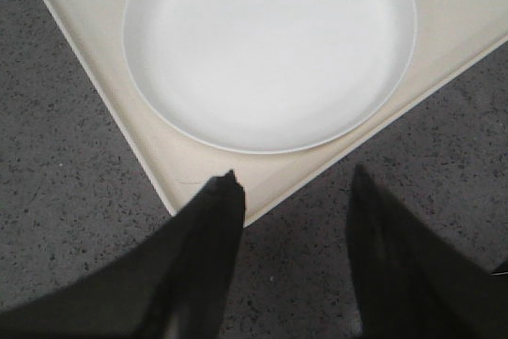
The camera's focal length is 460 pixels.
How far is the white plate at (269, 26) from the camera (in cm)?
29.0
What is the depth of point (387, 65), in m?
0.290
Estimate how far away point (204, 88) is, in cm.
29.2
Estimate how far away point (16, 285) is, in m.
0.251
